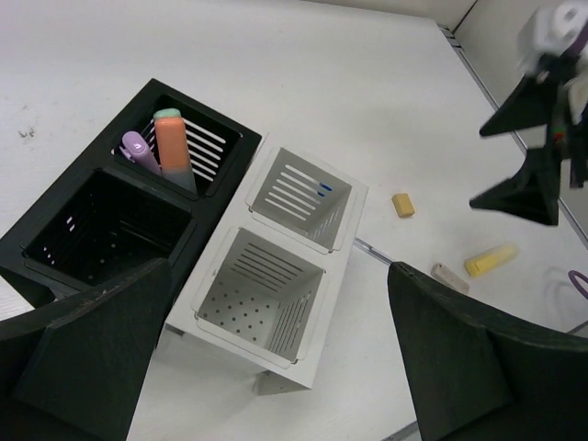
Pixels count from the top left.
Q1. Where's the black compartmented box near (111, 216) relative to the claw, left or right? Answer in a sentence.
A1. Compared with the jaws, the black compartmented box near (111, 216) is off to the left.

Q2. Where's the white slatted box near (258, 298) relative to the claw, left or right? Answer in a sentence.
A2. Compared with the jaws, the white slatted box near (258, 298) is off to the left.

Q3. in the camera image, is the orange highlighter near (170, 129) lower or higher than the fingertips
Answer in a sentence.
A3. In the camera image, the orange highlighter near (170, 129) appears higher than the fingertips.

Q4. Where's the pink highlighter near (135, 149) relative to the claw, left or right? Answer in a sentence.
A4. Compared with the jaws, the pink highlighter near (135, 149) is off to the left.

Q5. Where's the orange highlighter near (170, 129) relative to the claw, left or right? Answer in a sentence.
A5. Compared with the jaws, the orange highlighter near (170, 129) is off to the left.

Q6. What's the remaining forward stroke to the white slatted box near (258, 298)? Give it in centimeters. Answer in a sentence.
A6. To be level with the white slatted box near (258, 298), the gripper must still advance 9.0cm.

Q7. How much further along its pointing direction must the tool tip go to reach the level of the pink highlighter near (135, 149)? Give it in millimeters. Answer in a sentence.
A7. Projected onto the approach axis, the distance from the fingertips to the pink highlighter near (135, 149) comes to 126mm.

